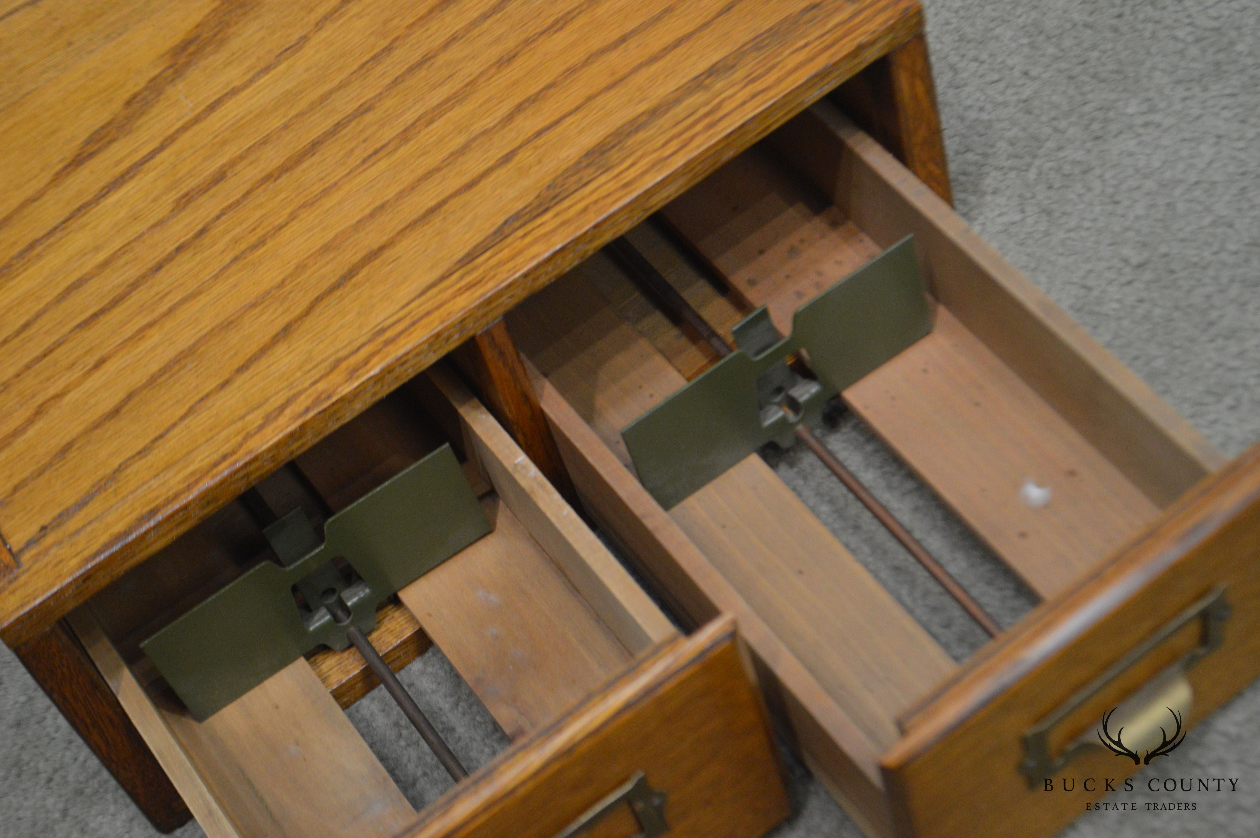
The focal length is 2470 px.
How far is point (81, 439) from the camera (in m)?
0.923
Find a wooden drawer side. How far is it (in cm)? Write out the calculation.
Location: (1000, 305)
Opposite edges: (793, 120), (1193, 483)
Size in the image = √((1193 − 793)² + (483 − 120)²) = 540 px
True size ≈ 21.1 cm
Depth = focal length × true size / size in the image = 2470 × 21.1 / 540 = 96.5 cm
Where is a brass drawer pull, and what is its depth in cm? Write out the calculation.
Location: (1140, 701)
Opposite edges: (1027, 776), (1229, 615)
Size in the image = √((1229 − 1027)² + (776 − 615)²) = 258 px
True size ≈ 9.2 cm
Depth = focal length × true size / size in the image = 2470 × 9.2 / 258 = 88.1 cm
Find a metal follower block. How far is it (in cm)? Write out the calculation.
Location: (770, 380)
Opposite edges: (639, 478), (921, 274)
Size in the image = √((921 − 639)² + (478 − 274)²) = 348 px
True size ≈ 13.8 cm
Depth = focal length × true size / size in the image = 2470 × 13.8 / 348 = 97.9 cm
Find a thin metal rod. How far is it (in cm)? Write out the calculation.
Location: (809, 437)
Opposite edges: (616, 241), (994, 634)
Size in the image = √((994 − 616)² + (634 − 241)²) = 545 px
True size ≈ 21.9 cm
Depth = focal length × true size / size in the image = 2470 × 21.9 / 545 = 99.3 cm
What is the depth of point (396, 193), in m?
0.953
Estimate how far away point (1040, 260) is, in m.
1.073
